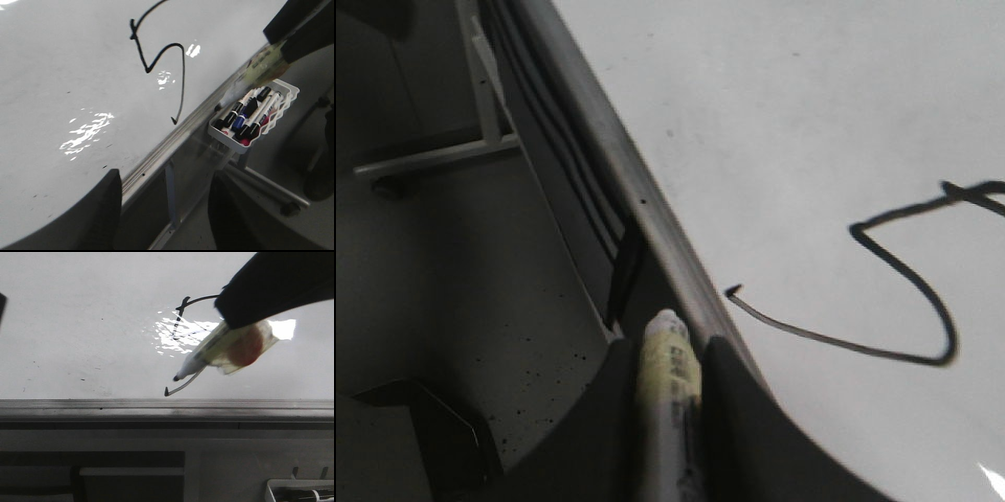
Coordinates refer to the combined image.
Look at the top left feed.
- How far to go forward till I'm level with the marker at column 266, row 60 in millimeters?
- About 114 mm.
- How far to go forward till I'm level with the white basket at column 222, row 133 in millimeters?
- About 321 mm.
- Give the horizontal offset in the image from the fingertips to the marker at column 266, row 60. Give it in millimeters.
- Right 83 mm.
